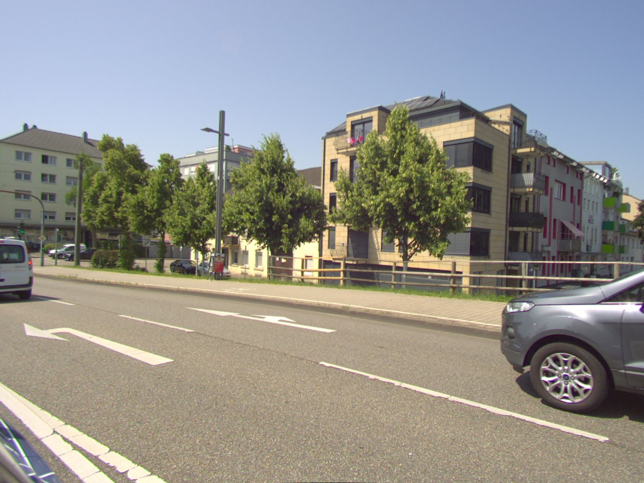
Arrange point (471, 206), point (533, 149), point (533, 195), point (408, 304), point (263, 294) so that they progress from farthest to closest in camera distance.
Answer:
point (533, 195) → point (533, 149) → point (471, 206) → point (263, 294) → point (408, 304)

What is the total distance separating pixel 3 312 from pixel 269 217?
11489 mm

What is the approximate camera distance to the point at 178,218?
82.3 feet

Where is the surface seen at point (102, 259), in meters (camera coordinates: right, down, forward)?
(-19.84, 1.58, 36.85)

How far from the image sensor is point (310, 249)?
33.7m

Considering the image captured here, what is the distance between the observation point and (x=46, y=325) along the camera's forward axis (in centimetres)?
797

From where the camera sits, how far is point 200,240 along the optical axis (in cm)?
2593

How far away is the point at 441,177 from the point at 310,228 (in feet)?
25.0

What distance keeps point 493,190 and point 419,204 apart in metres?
15.0

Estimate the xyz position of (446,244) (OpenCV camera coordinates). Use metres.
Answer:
(4.05, 0.10, 12.95)

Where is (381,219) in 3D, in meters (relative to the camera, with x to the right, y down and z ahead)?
(2.08, -0.75, 13.84)

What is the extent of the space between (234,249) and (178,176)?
40.2 feet

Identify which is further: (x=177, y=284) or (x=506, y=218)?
(x=506, y=218)

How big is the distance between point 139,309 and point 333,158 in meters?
24.2

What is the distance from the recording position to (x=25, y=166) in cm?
6211

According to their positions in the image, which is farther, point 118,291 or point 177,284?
point 177,284

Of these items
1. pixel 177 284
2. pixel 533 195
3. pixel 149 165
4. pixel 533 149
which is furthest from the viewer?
pixel 149 165

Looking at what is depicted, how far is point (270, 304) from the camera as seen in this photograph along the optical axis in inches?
450

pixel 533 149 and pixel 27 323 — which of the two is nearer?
pixel 27 323

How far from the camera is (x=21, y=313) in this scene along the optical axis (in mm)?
9646

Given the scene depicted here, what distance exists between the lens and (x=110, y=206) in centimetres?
3395

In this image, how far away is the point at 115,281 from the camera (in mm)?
19261

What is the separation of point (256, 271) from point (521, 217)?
2384 cm
